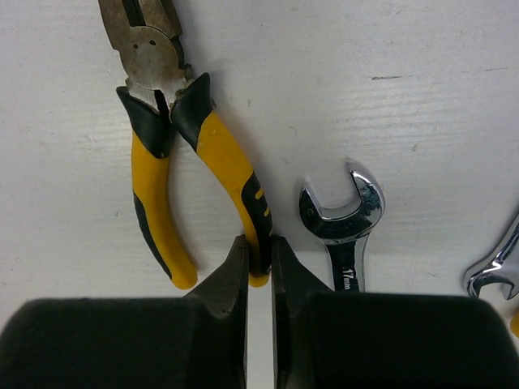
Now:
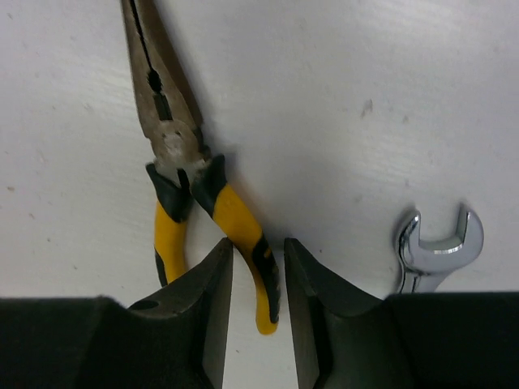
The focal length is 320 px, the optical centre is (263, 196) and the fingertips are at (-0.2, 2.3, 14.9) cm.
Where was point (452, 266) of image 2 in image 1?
[368, 226]
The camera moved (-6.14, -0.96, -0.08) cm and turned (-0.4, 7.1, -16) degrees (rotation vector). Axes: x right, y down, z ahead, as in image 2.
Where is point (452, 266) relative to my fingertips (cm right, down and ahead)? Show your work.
In image 1: (368, 226)
Lens distortion: small
Corrected for the turn = (368, 226) rotated by (0.4, -7.1, 16) degrees = (315, 244)
Disparity in x = 315 - 452 = -137 px
Pixels from centre = 315 - 263 = 52 px
Depth = (focal length · move right - pixels from centre · move ahead) / disparity = (320 · (-6.14) - 52 · (-0.08)) / (-137) = (-1964.8 - (-4.16)) / (-137) = -1960.64 / (-137) = 14.3 cm
Right of the camera = (x - centre x) · depth / focal length = (452 - 263) · 14.3 / 320 = 8.4 cm
Down from the camera = (y - centre y) · depth / focal length = (266 - 196) · 14.3 / 320 = 3.1 cm
Offset = (right, down, depth) - fingertips = (8.4, 3.1, 14.3) - (-0.2, 2.3, 14.9) = (8.6, 0.8, -0.6) cm
Between the fingers? no
